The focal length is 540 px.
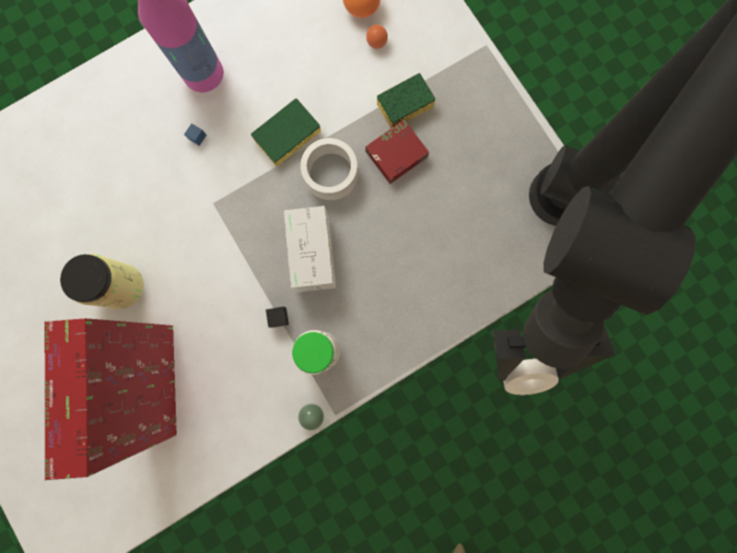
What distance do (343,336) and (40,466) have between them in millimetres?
554

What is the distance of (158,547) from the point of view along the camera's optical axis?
1.714 metres

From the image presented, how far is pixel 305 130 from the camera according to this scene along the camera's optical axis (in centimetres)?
94.1

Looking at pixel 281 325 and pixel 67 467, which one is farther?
pixel 281 325

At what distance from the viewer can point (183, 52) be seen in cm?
84.9

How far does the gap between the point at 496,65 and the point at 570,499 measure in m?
1.384

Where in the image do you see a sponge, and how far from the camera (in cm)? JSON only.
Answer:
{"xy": [405, 100], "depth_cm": 93.8}

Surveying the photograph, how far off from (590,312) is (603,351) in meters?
0.133

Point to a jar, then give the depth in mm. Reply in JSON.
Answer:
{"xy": [101, 281], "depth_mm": 814}

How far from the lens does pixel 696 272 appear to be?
179.9 centimetres

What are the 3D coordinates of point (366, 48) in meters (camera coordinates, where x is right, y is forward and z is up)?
(-0.004, 0.988, 0.420)

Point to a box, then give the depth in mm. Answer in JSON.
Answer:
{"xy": [105, 393], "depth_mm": 682}

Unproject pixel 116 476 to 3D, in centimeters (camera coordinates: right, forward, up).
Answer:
(-42.3, 90.2, -33.5)

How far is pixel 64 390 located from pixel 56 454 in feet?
0.244

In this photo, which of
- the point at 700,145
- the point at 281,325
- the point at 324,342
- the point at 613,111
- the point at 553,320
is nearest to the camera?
the point at 700,145

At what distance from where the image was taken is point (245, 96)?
0.980 metres

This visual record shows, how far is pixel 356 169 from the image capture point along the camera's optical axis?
90.9 centimetres

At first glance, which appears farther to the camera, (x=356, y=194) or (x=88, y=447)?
(x=356, y=194)

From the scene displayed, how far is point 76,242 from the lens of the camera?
3.120ft

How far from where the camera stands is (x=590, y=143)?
74.2cm
